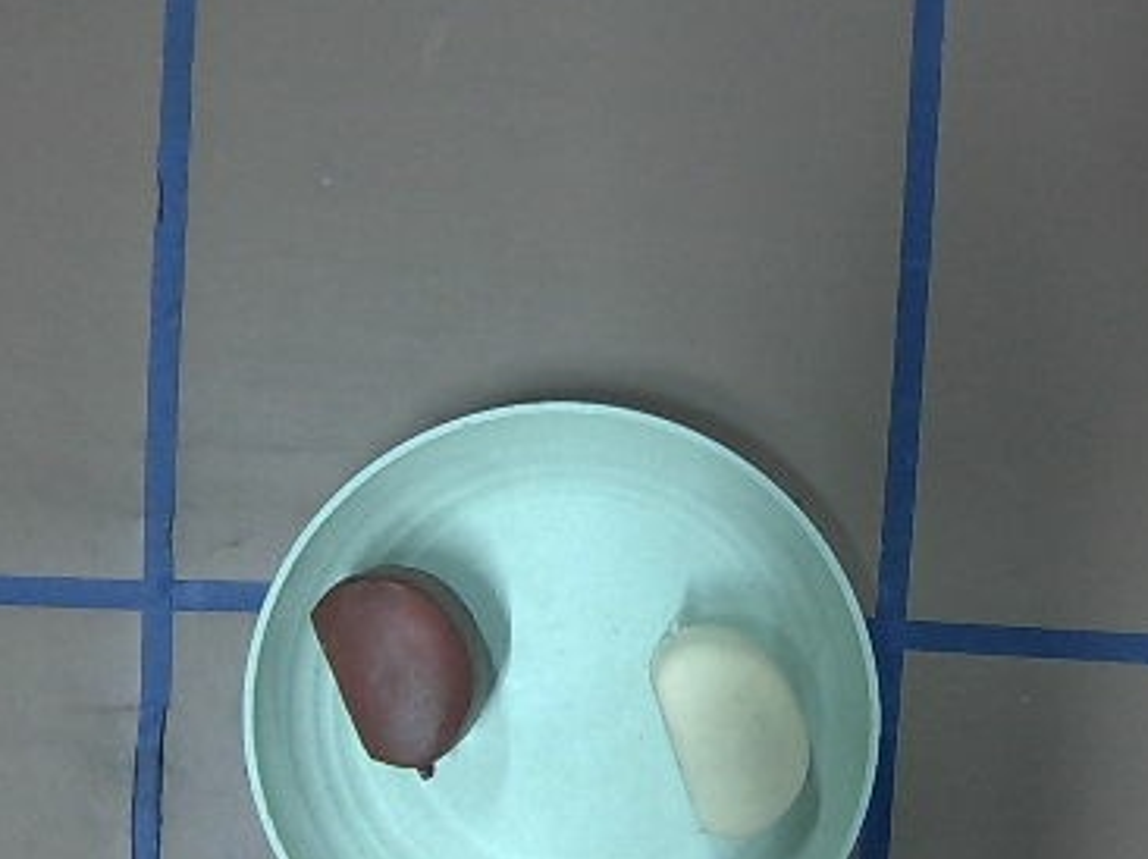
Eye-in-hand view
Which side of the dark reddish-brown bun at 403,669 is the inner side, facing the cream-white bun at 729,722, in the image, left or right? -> Right.
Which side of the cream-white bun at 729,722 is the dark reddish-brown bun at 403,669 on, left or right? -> Left.
